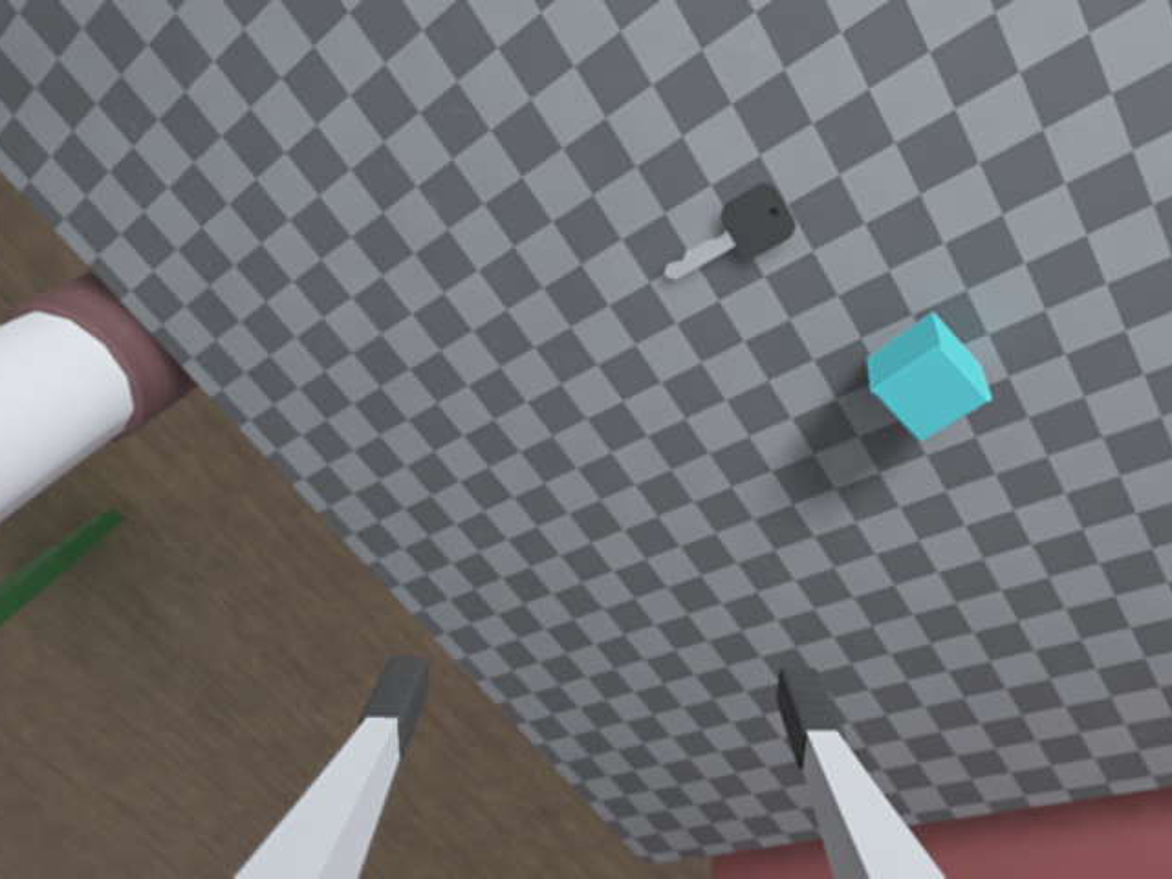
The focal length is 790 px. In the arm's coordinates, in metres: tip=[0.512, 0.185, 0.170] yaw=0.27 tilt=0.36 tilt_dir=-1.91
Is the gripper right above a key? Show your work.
Key: pixel (742, 229)
Going straight down, the gripper lands at: (732, 242)
Offset right in the picture ~ 0.004 m
Offset up in the picture ~ 0.005 m
Picture right, in the arm's axes = (cos(yaw), sin(yaw)) = (cos(0.27), sin(0.27)) = (0.964, 0.267)
Picture up, in the arm's axes = (-sin(yaw), cos(yaw)) = (-0.267, 0.964)
Move = offset right * picture right + offset up * picture up = 0.004 * (0.964, 0.267) + 0.005 * (-0.267, 0.964) = (0.003, 0.006) m
Target = tip + move = (0.512, 0.185) + (0.003, 0.006) = (0.515, 0.191) m
Length of the move = sqrt(0.003**2 + 0.006**2) = 0.007 m
Lined up (within 0.02 m)? 0.007 < 0.02, so yes
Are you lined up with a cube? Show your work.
Cube: pixel (927, 378)
Going straight down, the gripper lands at: (732, 242)
Offset right in the picture ~ 0.085 m
Offset up in the picture ~ -0.038 m
Picture right, in the arm's axes = (cos(yaw), sin(yaw)) = (cos(0.27), sin(0.27)) = (0.964, 0.267)
Picture up, in the arm's axes = (-sin(yaw), cos(yaw)) = (-0.267, 0.964)
Move = offset right * picture right + offset up * picture up = 0.085 * (0.964, 0.267) + (-0.038) * (-0.267, 0.964) = (0.092, -0.014) m
Target = tip + move = (0.512, 0.185) + (0.092, -0.014) = (0.604, 0.171) m
Length of the move = sqrt(0.092**2 + (-0.014)**2) = 0.093 m
Lined up (within 0.02 m)? 0.093 >= 0.02, so no
